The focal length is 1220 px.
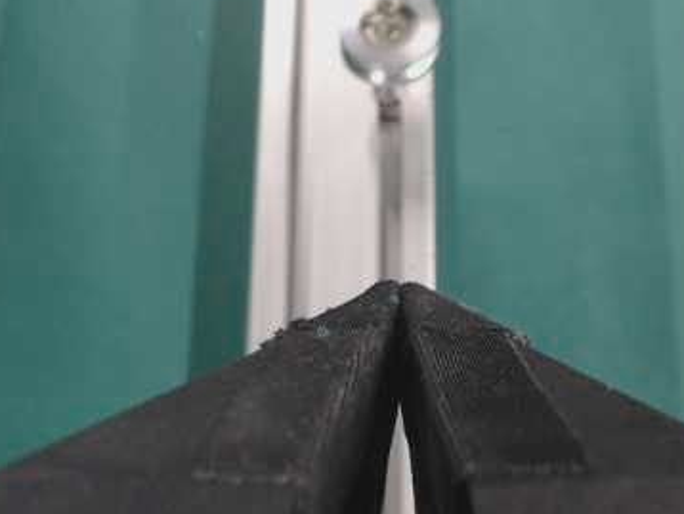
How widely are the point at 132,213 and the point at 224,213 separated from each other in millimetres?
32

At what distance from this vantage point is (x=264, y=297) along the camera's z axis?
0.40 m

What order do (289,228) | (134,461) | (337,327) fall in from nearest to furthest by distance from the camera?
1. (134,461)
2. (337,327)
3. (289,228)

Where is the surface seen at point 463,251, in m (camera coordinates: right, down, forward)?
(0.042, -0.002, 0.416)

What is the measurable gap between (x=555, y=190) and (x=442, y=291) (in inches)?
2.23

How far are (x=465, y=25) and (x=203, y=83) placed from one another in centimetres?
10.1

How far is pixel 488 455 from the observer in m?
0.07

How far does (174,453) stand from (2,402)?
13.64 inches

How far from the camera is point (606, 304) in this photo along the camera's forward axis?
1.331ft

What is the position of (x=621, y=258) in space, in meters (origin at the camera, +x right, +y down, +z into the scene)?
(0.096, 0.001, 0.413)

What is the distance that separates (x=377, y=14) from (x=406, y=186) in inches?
2.38

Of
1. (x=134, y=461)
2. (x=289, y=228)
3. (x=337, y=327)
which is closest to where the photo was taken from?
(x=134, y=461)

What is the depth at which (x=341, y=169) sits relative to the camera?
421 mm

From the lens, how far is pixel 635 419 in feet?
0.24

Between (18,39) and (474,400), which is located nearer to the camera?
(474,400)

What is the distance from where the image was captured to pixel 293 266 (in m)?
0.41

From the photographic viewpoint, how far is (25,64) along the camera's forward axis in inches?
17.80

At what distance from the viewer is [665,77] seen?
44.6cm

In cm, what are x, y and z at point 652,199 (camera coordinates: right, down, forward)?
(10.9, -2.0, 42.3)

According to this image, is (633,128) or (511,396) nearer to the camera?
(511,396)

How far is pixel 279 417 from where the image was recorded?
0.07 meters

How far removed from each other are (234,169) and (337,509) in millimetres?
356

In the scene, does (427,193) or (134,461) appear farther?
(427,193)
